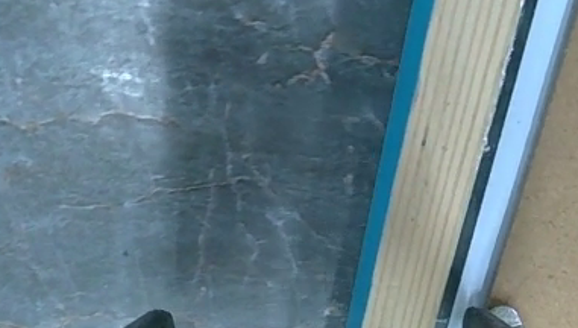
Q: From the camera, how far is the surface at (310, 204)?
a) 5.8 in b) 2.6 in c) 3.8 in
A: a
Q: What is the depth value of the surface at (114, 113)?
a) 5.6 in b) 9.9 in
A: a
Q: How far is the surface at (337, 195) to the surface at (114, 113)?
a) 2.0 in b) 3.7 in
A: a
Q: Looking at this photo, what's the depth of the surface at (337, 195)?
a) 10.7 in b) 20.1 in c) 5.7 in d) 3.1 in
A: c
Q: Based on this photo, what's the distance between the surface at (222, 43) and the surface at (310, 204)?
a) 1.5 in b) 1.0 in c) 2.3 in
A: a
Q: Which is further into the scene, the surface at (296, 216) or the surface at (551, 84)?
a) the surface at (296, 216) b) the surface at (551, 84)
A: a
